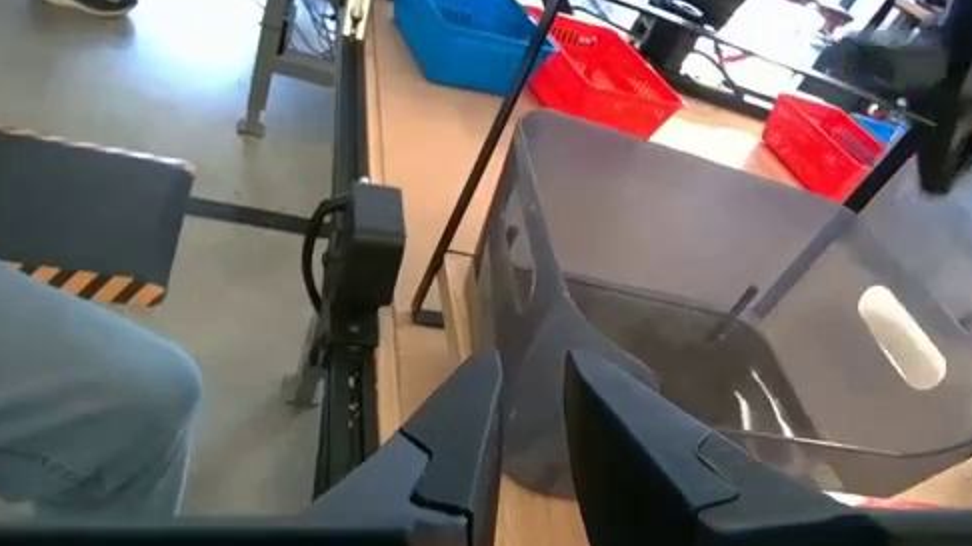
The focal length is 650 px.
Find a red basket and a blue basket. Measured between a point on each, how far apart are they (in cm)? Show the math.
Red basket: at (595, 99), depth ~ 56.5 cm
Blue basket: at (475, 47), depth ~ 54.9 cm
Offset in the image plane ~ 11.1 cm
Depth offset = 56.5 - 54.9 = 1.6 cm
Straight-line distance = sqrt(offset in the image plane**2 + depth offset**2) = sqrt(11.1**2 + 1.6**2) = 11.2 cm
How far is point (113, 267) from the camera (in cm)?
133.4
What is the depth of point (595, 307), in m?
0.369
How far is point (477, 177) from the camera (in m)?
0.295
